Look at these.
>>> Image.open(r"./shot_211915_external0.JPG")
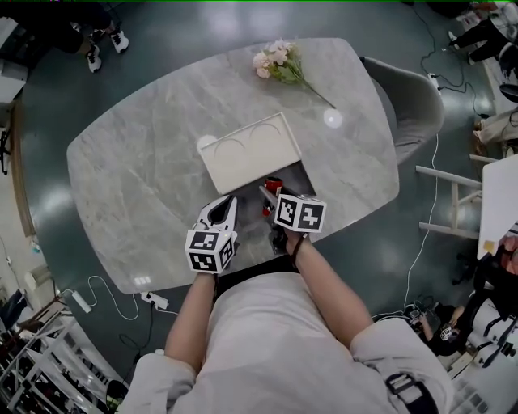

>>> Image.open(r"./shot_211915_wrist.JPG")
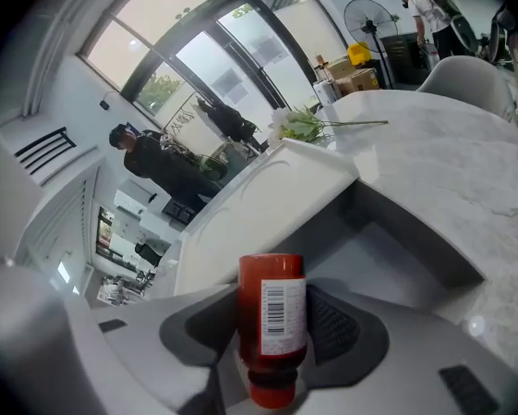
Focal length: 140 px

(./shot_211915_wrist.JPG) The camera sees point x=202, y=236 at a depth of 20 cm.
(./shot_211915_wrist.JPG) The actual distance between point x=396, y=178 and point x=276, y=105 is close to 261 cm.
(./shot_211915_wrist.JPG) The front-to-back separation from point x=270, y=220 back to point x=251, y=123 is 185 cm.
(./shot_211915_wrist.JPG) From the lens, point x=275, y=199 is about 14 cm away.
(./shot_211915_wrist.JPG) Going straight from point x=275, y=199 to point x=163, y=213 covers 283 cm.
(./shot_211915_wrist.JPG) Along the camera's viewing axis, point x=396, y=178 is 12 cm out.
